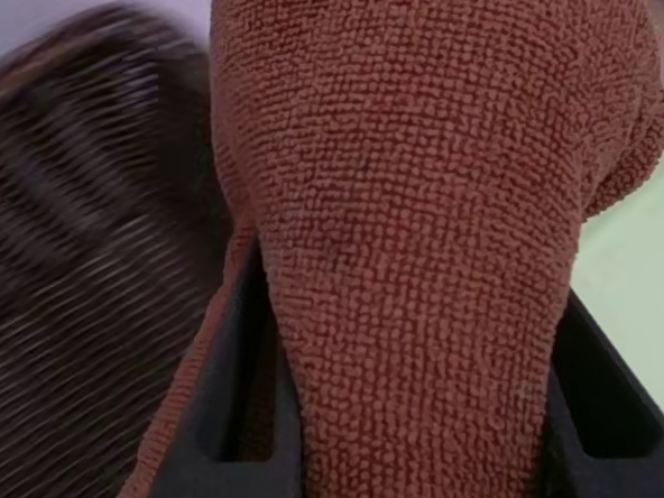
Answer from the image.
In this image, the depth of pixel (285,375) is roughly 8 cm.
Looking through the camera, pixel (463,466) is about 7 cm away.
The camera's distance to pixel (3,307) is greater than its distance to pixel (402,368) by 25 cm.
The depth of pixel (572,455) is 7 cm.
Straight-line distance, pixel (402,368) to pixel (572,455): 2 cm.
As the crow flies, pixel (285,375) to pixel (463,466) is 2 cm.
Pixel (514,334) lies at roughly 8 cm from the camera.
